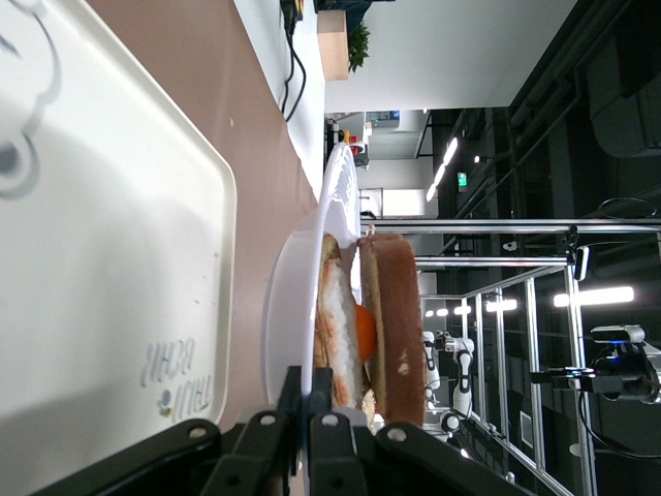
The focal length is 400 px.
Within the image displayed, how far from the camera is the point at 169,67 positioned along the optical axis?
32.5cm

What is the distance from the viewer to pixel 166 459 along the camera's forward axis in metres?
0.10

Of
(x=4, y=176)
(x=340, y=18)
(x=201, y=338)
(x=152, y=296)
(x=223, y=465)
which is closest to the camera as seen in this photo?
(x=223, y=465)

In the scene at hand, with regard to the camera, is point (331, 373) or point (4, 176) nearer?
point (331, 373)

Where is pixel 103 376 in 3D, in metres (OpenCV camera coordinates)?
(-0.139, 0.075, 0.240)

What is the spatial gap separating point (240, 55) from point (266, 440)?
50.5 centimetres

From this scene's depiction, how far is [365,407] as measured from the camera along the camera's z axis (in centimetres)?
20.4

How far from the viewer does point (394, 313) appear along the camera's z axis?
18.4 centimetres

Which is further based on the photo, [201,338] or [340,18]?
[340,18]

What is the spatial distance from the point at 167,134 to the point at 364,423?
0.905 ft

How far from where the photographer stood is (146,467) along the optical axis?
95 millimetres

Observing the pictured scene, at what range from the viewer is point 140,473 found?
0.305 ft

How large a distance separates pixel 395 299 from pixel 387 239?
0.03m

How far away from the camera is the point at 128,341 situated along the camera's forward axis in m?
0.27

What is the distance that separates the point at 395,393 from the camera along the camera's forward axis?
0.596 ft

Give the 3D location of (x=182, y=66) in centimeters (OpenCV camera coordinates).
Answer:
(-13.2, -16.1, 34.5)

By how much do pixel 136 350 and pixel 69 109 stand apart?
0.518ft

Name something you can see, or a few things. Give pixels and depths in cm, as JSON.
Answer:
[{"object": "tray", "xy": [103, 258], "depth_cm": 24.1}]
